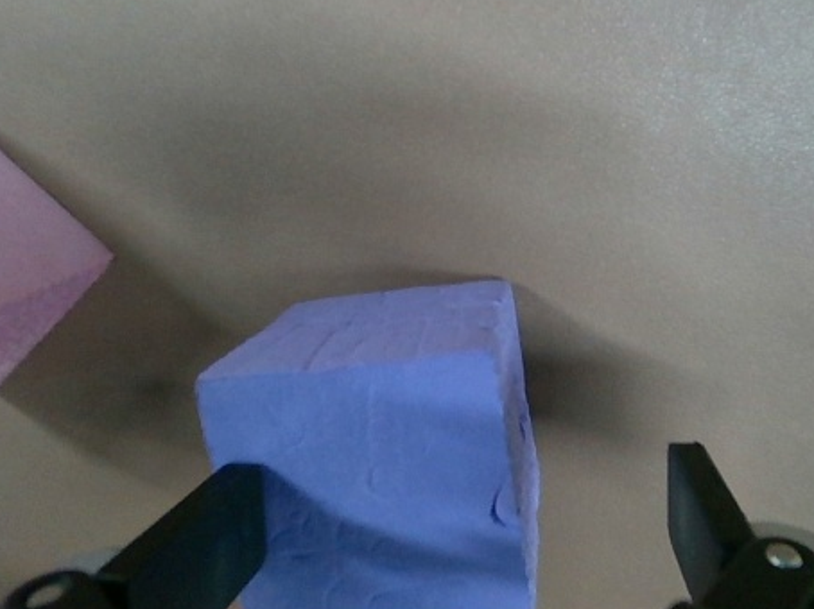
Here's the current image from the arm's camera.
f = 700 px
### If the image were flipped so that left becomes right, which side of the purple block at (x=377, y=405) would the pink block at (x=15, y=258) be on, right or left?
Right.

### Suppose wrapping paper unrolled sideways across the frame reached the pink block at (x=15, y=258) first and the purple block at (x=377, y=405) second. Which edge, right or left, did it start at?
Left.

